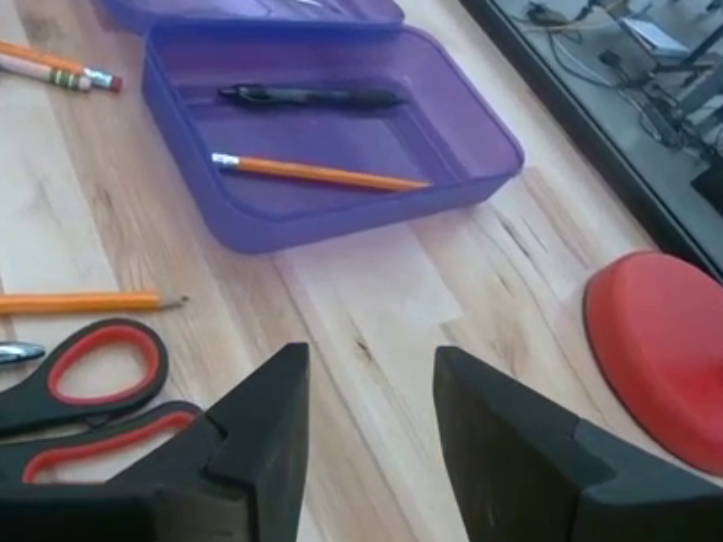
Question: I'd like to know the distance between the spot at x=651, y=395 and the spot at x=68, y=91. I need it in inches.
Answer: 14.3 in

Question: Camera distance of the spot at x=68, y=91 (inches)?
Answer: 11.5 in

Question: Which of the spot at x=141, y=290 and the spot at x=651, y=395 is at the front, depth-wise?
Answer: The spot at x=141, y=290

Question: Estimate the distance between the camera and the spot at x=340, y=103. I need it in inches.
Answer: 15.1 in

Question: For my depth test, please say which of the spot at x=13, y=404 and the spot at x=55, y=223 is the farther object.
Answer: The spot at x=55, y=223

Question: Compute the depth of the spot at x=130, y=526 in camera coordinates. I need it in inches.
Answer: 1.4 in

Question: Give me the direct distance from the spot at x=141, y=290 to the spot at x=130, y=526. I need it in inches.
Answer: 9.1 in

